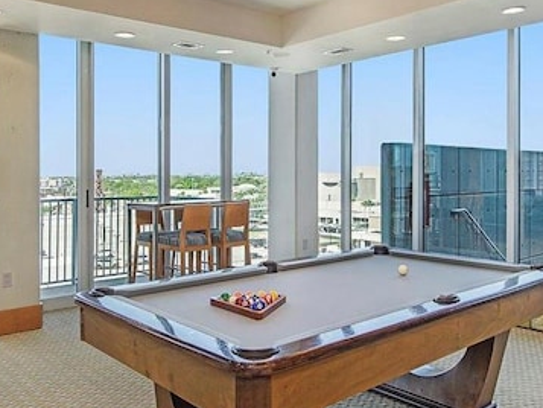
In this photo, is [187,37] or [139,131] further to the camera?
[139,131]

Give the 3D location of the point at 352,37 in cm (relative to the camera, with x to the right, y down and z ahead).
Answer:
(69, -141, 495)

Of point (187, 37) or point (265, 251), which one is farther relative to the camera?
point (265, 251)

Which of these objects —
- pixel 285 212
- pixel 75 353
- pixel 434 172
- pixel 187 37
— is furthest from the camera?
pixel 285 212

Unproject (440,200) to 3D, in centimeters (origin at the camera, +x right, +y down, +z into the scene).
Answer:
(175, -4, 595)

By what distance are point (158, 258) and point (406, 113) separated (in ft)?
9.78

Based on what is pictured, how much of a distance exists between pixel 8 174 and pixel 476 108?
4.22 metres

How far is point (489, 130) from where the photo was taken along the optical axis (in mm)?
5445

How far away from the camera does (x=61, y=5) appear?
409 centimetres

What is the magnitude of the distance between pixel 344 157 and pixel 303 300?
454 cm

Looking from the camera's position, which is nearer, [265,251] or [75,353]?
[75,353]

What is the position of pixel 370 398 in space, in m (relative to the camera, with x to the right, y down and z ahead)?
(0.57, 1.11, 3.30)

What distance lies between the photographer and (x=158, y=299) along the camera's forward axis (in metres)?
2.71

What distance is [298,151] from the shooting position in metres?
7.14

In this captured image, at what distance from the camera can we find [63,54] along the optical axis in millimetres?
5777

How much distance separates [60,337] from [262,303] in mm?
2841

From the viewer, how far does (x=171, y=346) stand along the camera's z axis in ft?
6.36

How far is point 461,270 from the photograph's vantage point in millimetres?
3344

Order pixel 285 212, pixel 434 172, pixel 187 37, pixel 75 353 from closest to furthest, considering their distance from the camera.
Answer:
pixel 75 353 → pixel 187 37 → pixel 434 172 → pixel 285 212

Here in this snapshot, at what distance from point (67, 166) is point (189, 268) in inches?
61.1

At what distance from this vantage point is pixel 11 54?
15.7 feet

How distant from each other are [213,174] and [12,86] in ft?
8.40

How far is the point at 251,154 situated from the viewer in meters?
7.18
